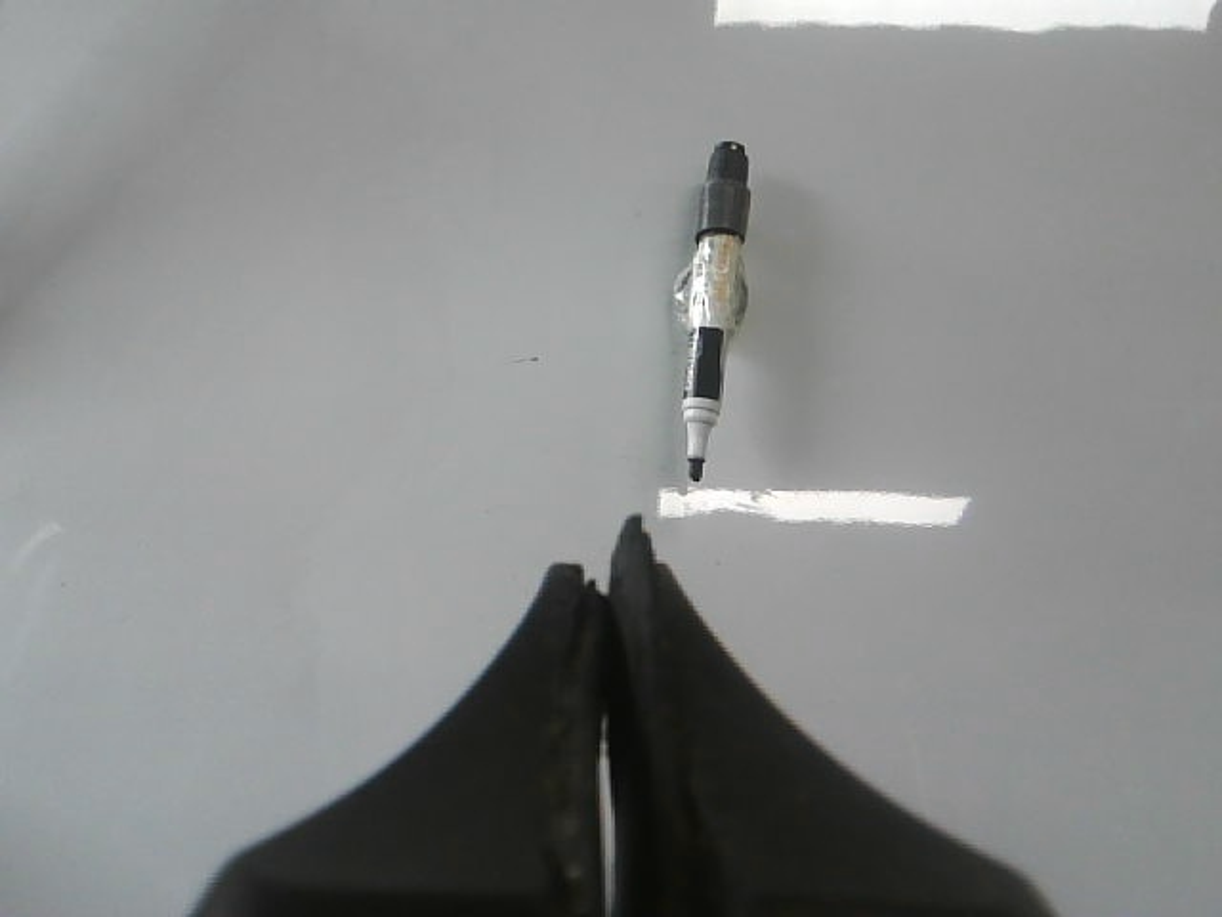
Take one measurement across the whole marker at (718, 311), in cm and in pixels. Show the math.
Real span ~ 2.8 cm
Edge pixels: (676, 311), (745, 312)
Span in the image = sqrt((745 - 676)**2 + (312 - 311)**2) = 69 px
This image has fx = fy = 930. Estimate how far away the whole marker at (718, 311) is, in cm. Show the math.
Depth = focal length * real span / span in the image = 930 * 2.8 / 69 = 37.7 cm
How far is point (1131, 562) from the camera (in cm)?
36.6
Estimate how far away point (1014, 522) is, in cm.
36.9
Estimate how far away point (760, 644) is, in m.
0.359
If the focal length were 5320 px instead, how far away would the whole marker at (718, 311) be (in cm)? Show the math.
Depth = focal length * real span / span in the image = 5320 * 2.8 / 69 = 215.9 cm
